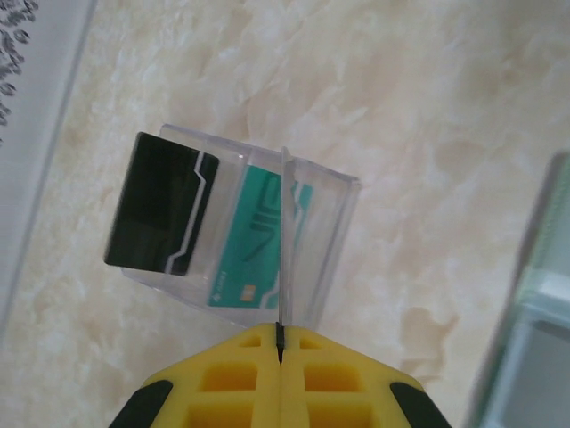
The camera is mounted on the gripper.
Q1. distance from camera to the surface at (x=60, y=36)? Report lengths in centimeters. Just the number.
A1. 40.1

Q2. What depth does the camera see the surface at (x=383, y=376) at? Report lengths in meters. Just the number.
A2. 0.066

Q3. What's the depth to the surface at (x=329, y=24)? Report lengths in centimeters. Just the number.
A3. 24.5

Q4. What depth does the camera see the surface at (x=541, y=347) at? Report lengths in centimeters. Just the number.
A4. 16.4

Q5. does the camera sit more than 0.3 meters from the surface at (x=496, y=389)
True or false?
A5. false

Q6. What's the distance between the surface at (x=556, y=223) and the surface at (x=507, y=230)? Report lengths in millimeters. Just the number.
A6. 21

